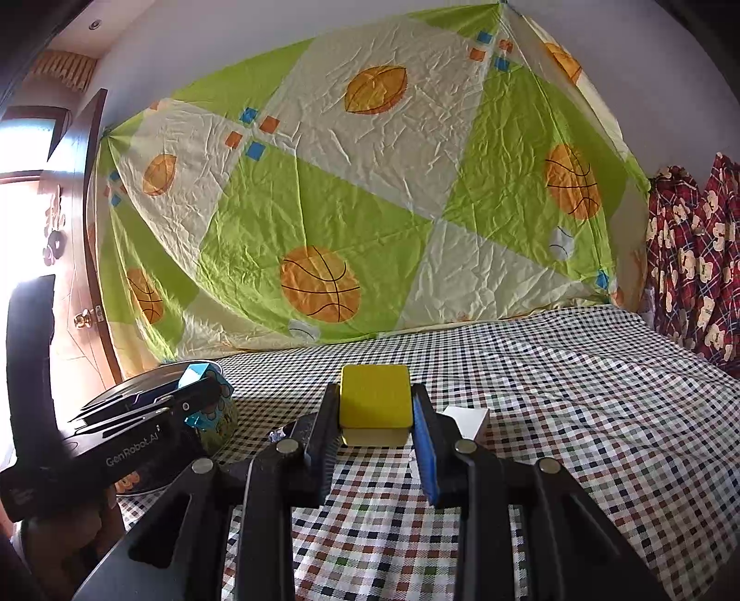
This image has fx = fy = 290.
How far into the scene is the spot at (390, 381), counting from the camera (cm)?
Depth: 11.1 centimeters.
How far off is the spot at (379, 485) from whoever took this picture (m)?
0.194 meters.
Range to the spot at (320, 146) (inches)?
18.2 inches.
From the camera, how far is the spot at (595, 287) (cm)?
I'd estimate 44.0 centimeters.
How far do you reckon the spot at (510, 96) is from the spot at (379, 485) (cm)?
roughly 66.5 centimeters
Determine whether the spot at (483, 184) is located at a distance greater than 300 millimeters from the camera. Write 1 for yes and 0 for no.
1
